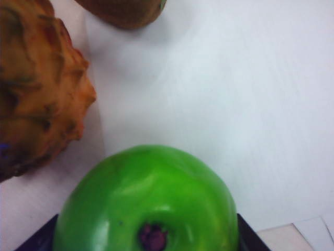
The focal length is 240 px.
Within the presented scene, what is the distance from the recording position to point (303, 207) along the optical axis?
15.4cm

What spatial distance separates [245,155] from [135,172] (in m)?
0.099

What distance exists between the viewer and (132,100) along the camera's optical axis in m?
0.166

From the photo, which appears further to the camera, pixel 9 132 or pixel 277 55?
pixel 277 55

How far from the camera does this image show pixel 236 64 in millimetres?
175

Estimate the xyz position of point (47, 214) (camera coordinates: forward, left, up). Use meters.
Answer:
(0.148, 0.073, -0.055)

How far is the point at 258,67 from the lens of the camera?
0.175 metres

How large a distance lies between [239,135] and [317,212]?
0.227ft

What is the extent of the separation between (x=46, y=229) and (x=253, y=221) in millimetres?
120

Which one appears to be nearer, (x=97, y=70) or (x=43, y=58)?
(x=43, y=58)

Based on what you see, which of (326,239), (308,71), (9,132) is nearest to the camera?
(9,132)

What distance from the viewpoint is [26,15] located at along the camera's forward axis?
7.7 centimetres

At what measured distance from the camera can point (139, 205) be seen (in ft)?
0.255

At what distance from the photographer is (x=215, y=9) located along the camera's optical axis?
0.186 m

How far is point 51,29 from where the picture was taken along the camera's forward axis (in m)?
0.090

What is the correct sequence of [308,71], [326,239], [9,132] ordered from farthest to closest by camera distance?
[308,71], [326,239], [9,132]

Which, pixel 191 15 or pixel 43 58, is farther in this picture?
pixel 191 15

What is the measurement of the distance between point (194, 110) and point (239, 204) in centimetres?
6.8

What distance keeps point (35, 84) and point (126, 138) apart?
0.083 metres

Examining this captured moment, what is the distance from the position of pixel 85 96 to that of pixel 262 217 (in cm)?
12.9

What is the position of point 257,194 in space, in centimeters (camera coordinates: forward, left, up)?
(15.4, -5.9, -4.5)

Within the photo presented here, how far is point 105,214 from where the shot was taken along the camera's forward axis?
0.076 m

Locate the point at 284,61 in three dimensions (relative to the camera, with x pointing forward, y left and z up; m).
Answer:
(0.177, -0.087, 0.048)
